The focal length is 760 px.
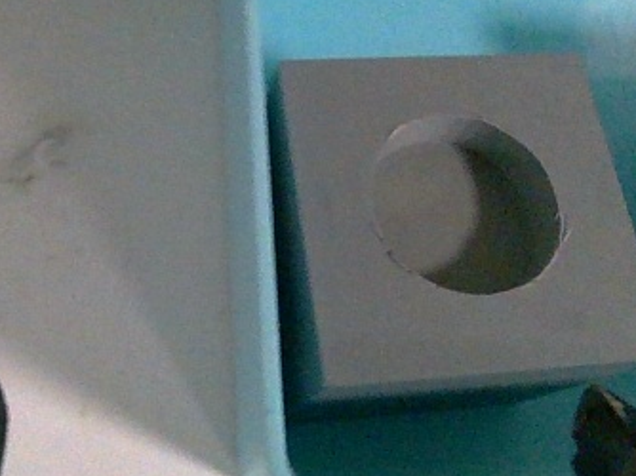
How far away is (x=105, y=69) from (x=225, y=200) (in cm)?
7.3

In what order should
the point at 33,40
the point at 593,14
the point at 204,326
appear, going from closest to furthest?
the point at 204,326
the point at 33,40
the point at 593,14

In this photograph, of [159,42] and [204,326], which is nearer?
[204,326]

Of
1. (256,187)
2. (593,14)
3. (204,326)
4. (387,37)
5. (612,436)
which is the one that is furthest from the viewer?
(593,14)

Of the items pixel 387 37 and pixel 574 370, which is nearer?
pixel 574 370

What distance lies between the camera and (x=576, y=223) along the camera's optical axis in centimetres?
20.8

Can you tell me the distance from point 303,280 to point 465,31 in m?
0.18

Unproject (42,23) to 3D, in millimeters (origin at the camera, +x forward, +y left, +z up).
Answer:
(291, 110, 86)

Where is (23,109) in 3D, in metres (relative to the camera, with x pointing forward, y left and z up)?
(0.276, 0.111, 0.049)

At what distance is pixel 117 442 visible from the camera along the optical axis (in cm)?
24.1

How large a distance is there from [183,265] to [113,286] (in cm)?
2.6

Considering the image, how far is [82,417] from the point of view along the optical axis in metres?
0.24

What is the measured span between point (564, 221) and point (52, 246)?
16.5cm

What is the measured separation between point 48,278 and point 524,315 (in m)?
0.15

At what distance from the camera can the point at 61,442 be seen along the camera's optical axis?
237 mm

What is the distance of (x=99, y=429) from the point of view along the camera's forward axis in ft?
0.79

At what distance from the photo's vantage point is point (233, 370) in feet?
0.85

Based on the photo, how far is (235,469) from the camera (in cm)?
24.7

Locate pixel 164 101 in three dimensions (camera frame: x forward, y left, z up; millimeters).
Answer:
(291, 60, 53)

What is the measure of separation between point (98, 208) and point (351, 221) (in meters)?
0.11

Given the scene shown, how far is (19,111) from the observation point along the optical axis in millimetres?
275

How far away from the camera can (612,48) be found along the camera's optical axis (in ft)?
1.15

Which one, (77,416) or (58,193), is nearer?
(77,416)
